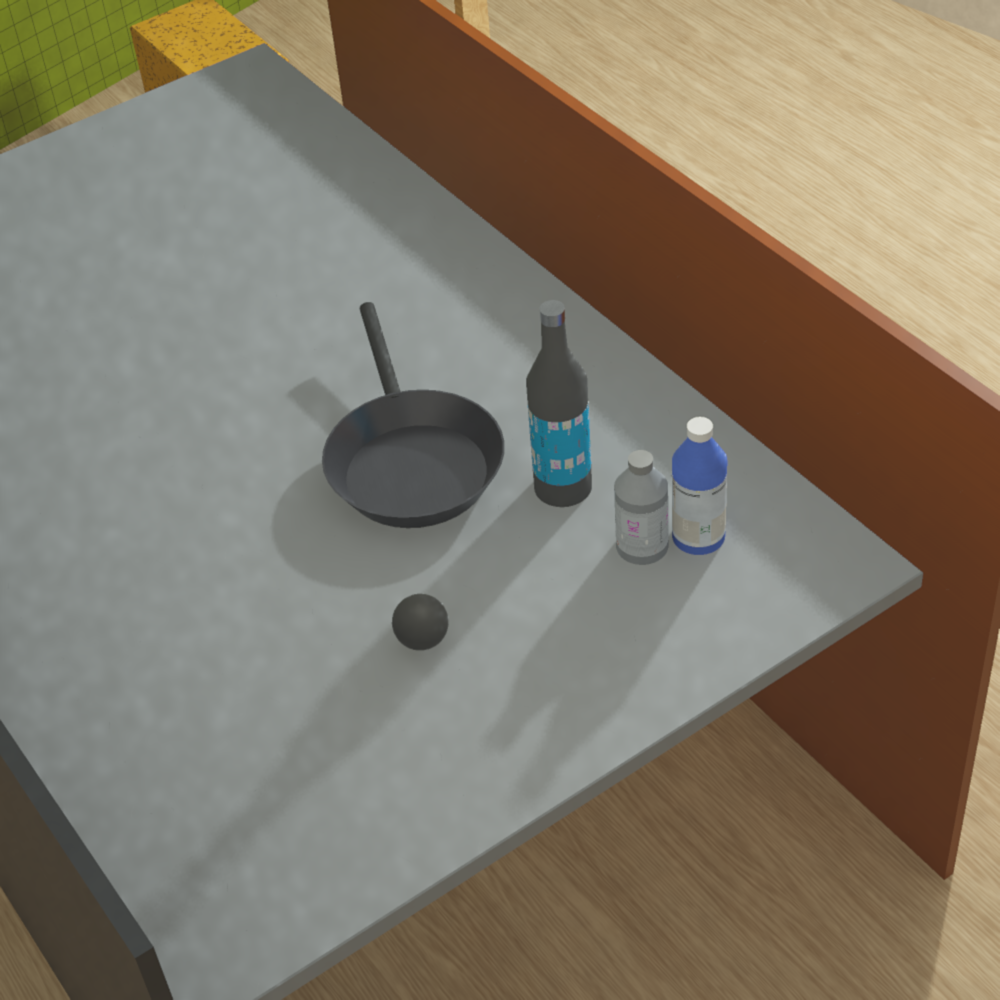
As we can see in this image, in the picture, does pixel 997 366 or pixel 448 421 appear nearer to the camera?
pixel 448 421

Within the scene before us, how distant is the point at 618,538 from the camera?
232.2 centimetres

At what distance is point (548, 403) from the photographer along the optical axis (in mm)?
2281

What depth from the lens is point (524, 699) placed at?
2.19 meters

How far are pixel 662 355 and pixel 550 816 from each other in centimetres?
99.6

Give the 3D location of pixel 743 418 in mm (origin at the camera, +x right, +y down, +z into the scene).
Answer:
(360, -120, 2759)

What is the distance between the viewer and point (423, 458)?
8.148ft

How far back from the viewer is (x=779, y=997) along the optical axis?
2.78 metres

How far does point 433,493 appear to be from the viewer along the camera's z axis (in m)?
2.44

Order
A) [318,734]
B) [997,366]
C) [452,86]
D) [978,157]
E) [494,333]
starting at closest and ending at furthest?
1. [318,734]
2. [494,333]
3. [452,86]
4. [997,366]
5. [978,157]

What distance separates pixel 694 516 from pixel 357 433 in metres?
0.49

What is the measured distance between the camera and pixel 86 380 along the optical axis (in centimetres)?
264.8

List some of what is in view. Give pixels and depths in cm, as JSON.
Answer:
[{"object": "ball", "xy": [420, 622], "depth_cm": 220.8}, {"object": "pan", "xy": [411, 449], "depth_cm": 249.7}]

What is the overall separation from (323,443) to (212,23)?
181.9 centimetres

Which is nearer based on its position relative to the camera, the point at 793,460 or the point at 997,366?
the point at 793,460

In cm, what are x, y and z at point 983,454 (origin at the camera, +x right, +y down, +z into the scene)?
(59.9, -5.6, 231.1)

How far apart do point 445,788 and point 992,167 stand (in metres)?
2.61

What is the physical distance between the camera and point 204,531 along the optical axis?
2421 millimetres
